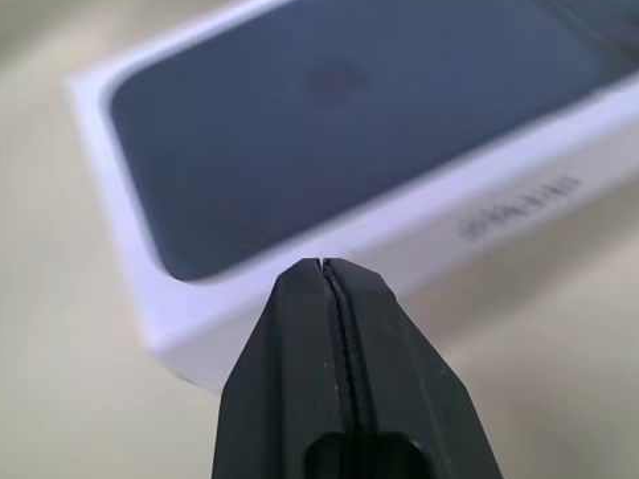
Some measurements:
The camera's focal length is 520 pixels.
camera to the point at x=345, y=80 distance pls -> About 13.1 centimetres
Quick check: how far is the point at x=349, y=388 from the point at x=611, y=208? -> About 9.9 centimetres
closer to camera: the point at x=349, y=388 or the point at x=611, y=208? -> The point at x=349, y=388
